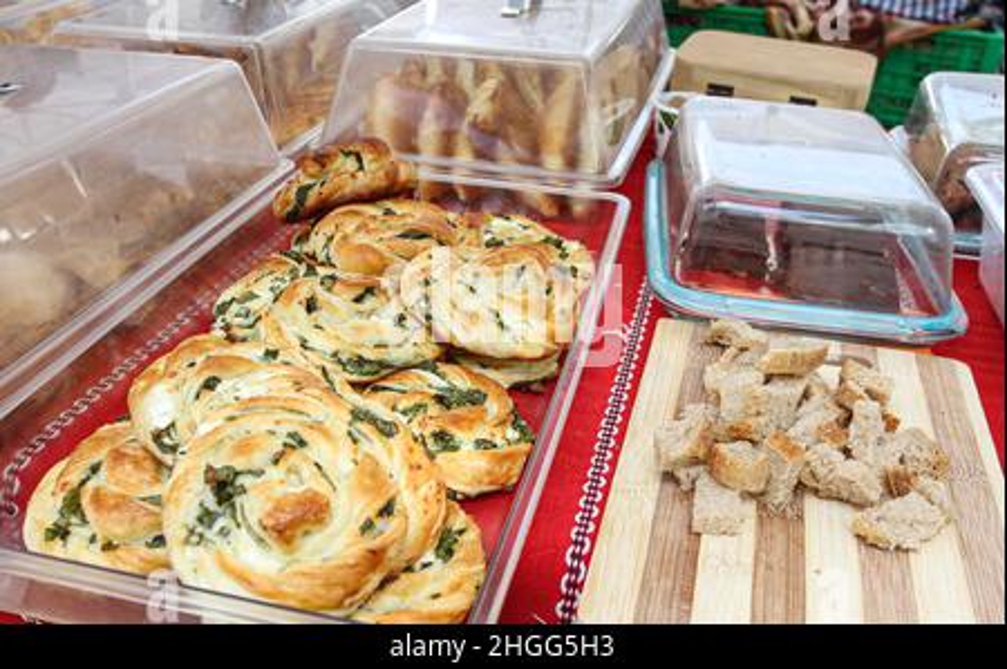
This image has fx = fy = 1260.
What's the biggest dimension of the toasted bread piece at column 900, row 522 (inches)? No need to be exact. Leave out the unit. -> 2
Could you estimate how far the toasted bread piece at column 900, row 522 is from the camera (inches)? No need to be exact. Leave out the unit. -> 27
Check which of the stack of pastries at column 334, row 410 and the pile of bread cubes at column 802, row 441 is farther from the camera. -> pile of bread cubes
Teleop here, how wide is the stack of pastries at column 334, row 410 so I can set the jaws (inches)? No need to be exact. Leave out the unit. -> 11
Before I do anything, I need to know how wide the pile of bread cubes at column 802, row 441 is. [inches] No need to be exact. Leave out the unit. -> 6
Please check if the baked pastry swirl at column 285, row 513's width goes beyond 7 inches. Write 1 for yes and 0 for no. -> 0
